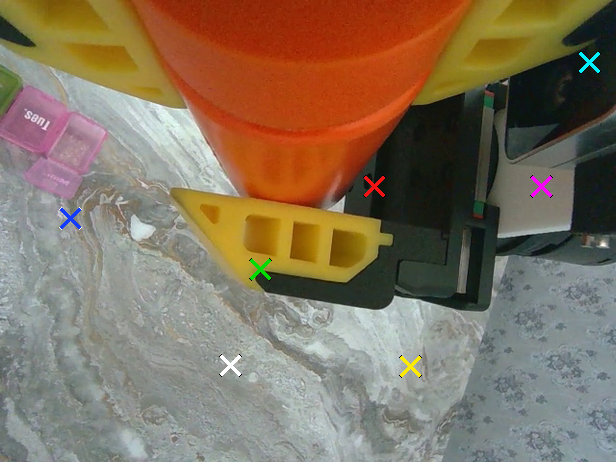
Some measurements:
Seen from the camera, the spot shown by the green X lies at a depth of 0.106 m.
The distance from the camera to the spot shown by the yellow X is 0.501 m.
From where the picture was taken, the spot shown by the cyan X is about 0.065 m away.
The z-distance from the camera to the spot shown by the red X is 0.152 m.
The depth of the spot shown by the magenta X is 0.108 m.
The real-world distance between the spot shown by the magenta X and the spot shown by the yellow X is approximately 0.444 m.
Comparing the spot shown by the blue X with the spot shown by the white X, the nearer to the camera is the spot shown by the blue X.
